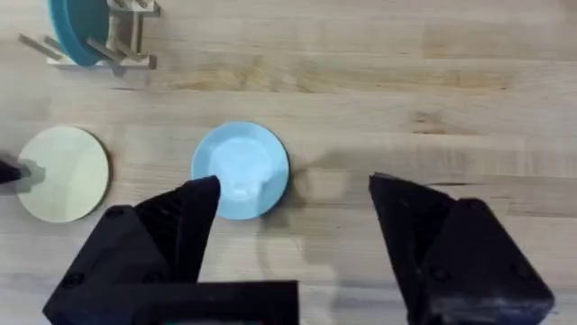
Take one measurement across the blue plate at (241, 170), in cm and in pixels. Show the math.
Physical span ≈ 11.6 cm
Opposite edges: (213, 129), (272, 208)
Apparent span = √((272 − 213)² + (208 − 129)²) = 99 px
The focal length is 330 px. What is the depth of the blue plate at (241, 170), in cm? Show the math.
Depth = focal length × physical span ÷ apparent span = 330 × 11.6 ÷ 99 = 38.7 cm
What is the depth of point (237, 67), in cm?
40.2
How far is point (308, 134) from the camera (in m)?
0.392
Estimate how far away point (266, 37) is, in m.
0.403
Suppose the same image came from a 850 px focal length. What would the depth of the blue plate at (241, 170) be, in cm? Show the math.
Depth = focal length × physical span ÷ apparent span = 850 × 11.6 ÷ 99 = 99.6 cm
